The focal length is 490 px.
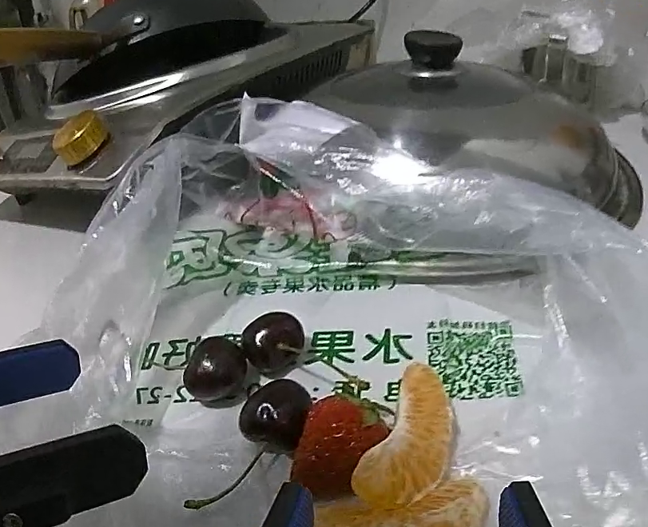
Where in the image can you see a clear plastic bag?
(612,353)

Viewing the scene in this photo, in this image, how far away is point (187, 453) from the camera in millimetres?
189

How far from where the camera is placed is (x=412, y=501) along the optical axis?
14.0cm

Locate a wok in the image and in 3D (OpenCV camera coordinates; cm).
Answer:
(173, 24), at (-17.2, -26.8, 48.3)

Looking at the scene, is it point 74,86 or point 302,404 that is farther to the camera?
point 74,86

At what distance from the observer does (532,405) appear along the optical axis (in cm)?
18.3

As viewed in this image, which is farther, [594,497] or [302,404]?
[302,404]

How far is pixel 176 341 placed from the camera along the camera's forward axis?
250 mm

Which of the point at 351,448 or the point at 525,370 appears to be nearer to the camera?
the point at 351,448

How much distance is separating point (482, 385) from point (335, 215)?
0.11 m

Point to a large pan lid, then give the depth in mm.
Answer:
(452, 105), 309 mm

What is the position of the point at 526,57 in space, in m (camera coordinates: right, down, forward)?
(0.191, -0.217, 0.438)

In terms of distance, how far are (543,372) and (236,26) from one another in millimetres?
506

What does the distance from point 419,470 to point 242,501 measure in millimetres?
69

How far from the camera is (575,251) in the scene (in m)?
0.18

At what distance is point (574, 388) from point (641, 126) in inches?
16.18

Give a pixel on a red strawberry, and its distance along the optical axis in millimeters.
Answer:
(337, 446), 155 millimeters

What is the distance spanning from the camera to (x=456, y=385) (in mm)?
200

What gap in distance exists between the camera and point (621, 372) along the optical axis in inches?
6.10

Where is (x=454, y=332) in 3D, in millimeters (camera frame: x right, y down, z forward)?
(62, 32, 226)

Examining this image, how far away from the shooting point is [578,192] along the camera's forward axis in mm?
291
